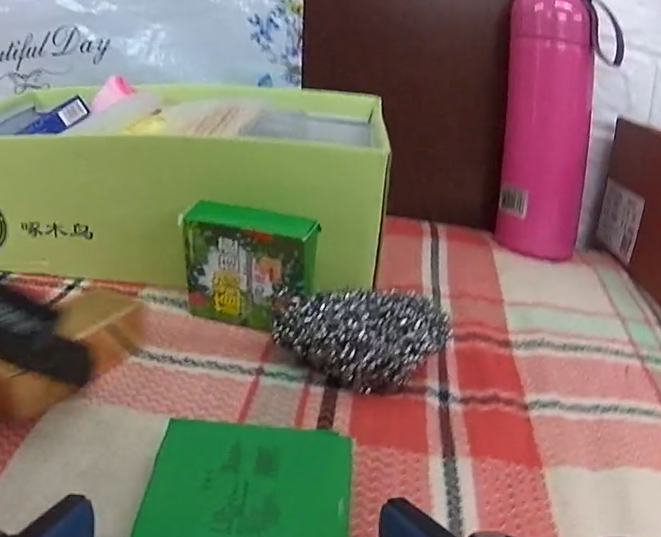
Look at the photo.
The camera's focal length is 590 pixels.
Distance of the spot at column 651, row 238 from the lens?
About 37.2 centimetres
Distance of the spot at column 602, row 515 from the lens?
About 19.5 centimetres
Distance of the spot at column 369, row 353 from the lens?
About 24.0 centimetres
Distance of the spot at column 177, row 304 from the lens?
About 30.4 centimetres
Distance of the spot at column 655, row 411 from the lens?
About 25.5 centimetres
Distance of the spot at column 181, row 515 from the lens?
About 15.3 centimetres
